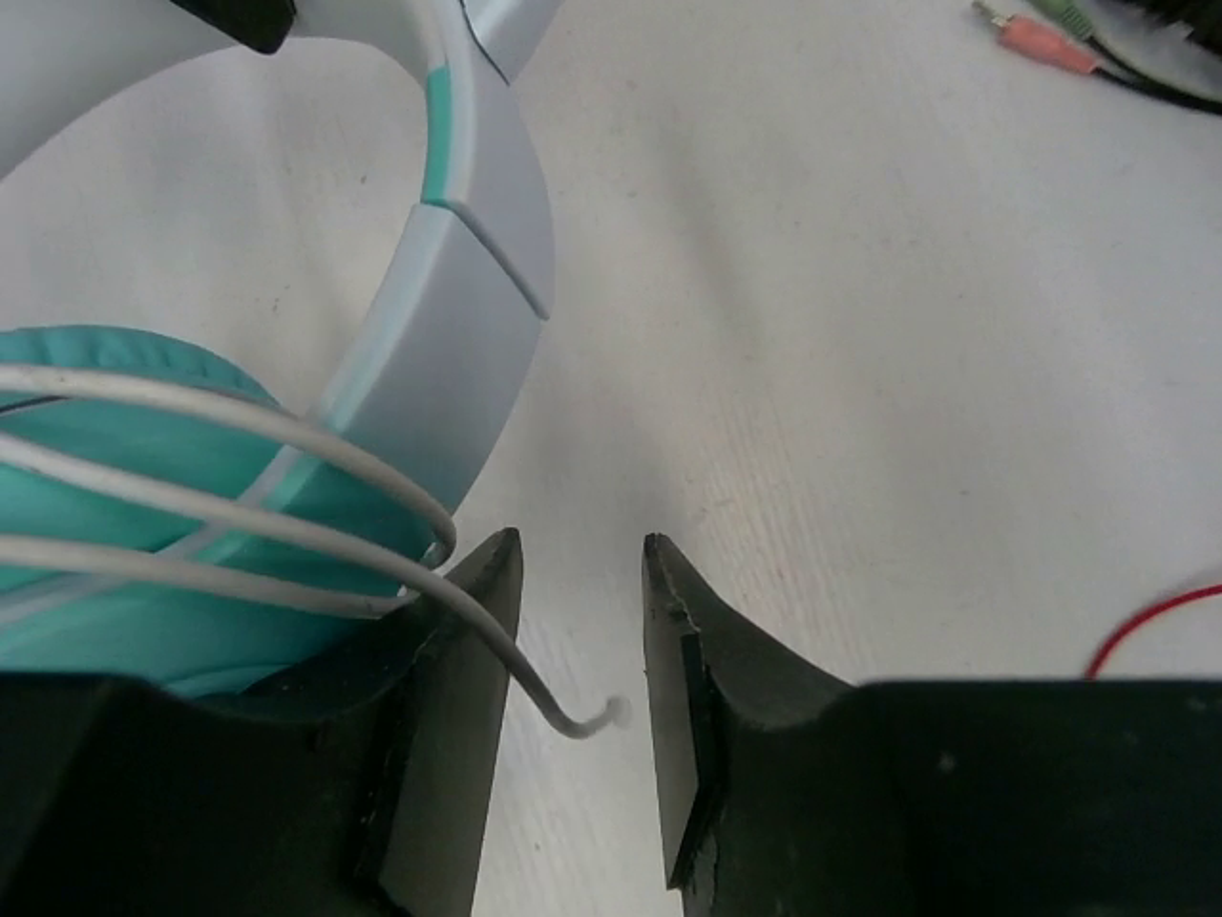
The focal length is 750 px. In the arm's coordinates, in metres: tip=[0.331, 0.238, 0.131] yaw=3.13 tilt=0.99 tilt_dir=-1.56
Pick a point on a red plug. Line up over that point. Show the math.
Red plug: pixel (1020, 33)
Where the gripper would land: (605, 550)
Error right in the image ~ 0.143 m
Error up in the image ~ 0.178 m
Image right, in the arm's axes = (cos(yaw), sin(yaw)) = (cos(3.13), sin(3.13)) = (-1.000, 0.012)
Image up, in the arm's axes = (-sin(yaw), cos(yaw)) = (-0.012, -1.000)
Move = error right * image right + error up * image up = 0.143 * (-1.000, 0.012) + 0.178 * (-0.012, -1.000) = (-0.145, -0.176) m
Target = tip + move = (0.331, 0.238) + (-0.145, -0.176) = (0.186, 0.062) m
Length of the move = sqrt((-0.145)**2 + (-0.176)**2) = 0.228 m
Lined up to begin with (within 0.02 m)? 0.228 >= 0.02, so no
